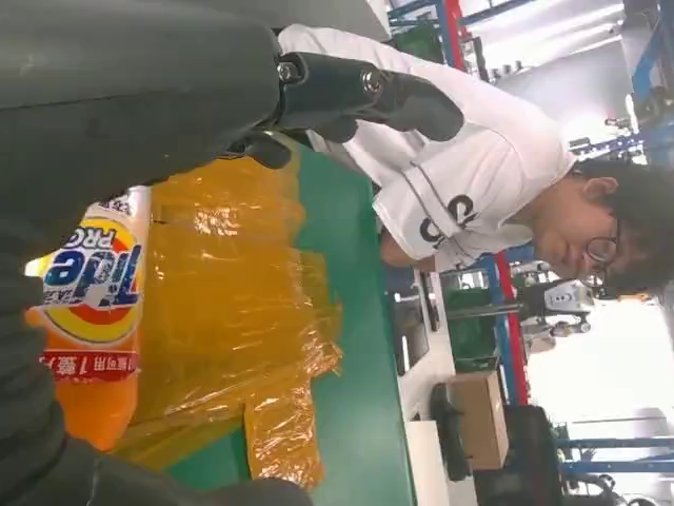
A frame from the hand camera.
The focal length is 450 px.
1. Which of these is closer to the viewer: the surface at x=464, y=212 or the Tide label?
The Tide label
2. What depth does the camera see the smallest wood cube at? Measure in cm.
I'd need a view that shows the smallest wood cube, and this one doesn't.
